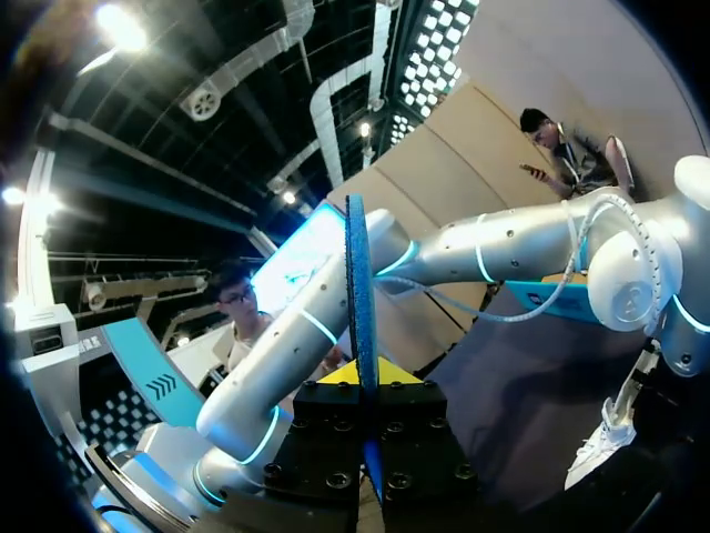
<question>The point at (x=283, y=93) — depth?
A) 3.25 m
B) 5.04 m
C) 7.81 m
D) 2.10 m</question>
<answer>A</answer>
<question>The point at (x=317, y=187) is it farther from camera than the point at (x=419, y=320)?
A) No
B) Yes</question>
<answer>B</answer>
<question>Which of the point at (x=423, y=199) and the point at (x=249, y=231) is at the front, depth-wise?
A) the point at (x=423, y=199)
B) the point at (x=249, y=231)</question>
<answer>A</answer>
